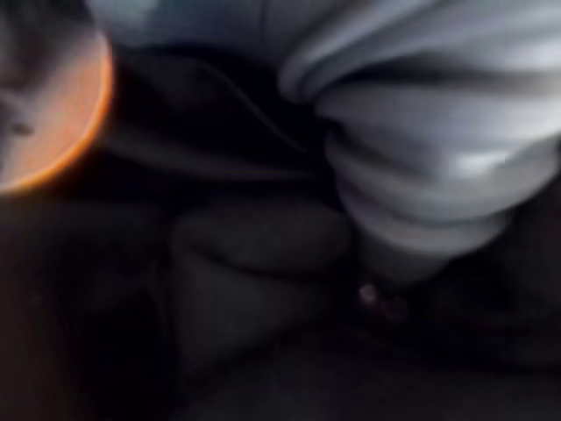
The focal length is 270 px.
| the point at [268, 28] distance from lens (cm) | 6.0 |
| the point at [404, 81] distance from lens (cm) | 5.4 |
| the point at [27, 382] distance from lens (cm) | 8.6 |
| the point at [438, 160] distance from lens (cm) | 6.4 |
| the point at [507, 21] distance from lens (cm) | 4.0 |
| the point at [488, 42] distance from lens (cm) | 4.3 |
